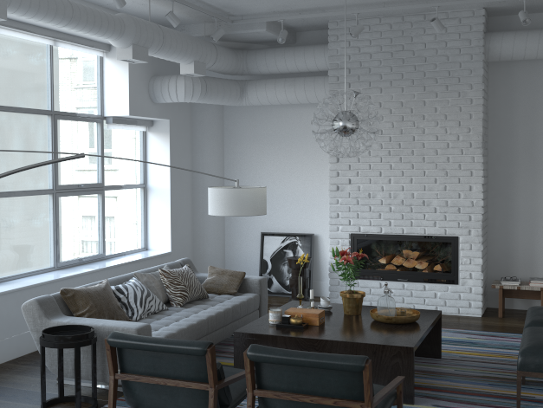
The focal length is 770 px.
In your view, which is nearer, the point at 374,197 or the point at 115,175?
the point at 374,197

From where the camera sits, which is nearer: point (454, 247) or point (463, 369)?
point (463, 369)

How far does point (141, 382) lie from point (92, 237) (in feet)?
121

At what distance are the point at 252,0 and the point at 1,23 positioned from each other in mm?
2396

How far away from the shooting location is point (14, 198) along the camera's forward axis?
24222mm

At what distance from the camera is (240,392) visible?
4.60m

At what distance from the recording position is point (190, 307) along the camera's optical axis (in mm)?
6626

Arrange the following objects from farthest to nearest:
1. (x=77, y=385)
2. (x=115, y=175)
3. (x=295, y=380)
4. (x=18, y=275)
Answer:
(x=115, y=175) → (x=18, y=275) → (x=77, y=385) → (x=295, y=380)

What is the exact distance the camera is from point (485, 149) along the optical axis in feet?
27.9

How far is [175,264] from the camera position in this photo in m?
7.46

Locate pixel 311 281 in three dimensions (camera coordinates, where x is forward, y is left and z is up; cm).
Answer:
(932, -48, -94)

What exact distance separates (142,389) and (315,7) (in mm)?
4835

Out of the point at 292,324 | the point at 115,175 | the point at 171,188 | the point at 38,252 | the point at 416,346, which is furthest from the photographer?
the point at 115,175

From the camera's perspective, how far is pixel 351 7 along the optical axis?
7.92 metres

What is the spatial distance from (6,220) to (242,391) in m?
20.1

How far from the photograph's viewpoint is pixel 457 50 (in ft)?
26.8

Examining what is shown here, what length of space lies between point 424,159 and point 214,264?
3.00m

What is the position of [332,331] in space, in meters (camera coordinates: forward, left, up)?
(5.68, -0.44, -0.93)

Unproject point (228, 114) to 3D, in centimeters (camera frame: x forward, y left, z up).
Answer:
(973, 55, 113)

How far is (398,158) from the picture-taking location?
844 cm

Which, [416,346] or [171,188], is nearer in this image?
[416,346]

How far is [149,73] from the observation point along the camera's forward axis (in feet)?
28.1

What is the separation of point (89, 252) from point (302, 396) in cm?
3698
